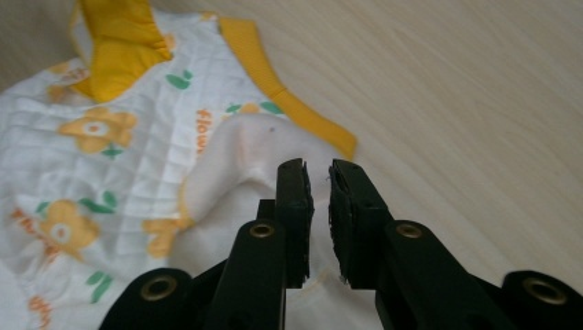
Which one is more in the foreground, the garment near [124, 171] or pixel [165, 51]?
The garment near [124, 171].

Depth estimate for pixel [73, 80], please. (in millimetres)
162 millimetres.

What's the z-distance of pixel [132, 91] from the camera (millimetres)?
157 millimetres.

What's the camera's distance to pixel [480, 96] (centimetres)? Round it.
20 centimetres.

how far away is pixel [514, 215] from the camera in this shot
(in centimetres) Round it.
17 centimetres.

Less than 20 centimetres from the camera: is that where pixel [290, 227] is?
Yes.

